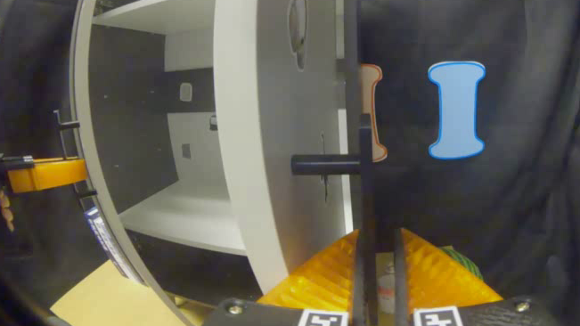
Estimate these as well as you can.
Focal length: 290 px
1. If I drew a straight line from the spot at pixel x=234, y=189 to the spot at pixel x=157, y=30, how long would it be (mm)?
652 mm
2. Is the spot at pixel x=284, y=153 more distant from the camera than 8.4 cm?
yes
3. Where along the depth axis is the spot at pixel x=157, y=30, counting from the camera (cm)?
56.9 cm
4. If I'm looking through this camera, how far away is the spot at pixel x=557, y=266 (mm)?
635 mm
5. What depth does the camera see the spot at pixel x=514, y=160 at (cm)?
62.2 cm
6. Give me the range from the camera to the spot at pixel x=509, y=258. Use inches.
30.1 in
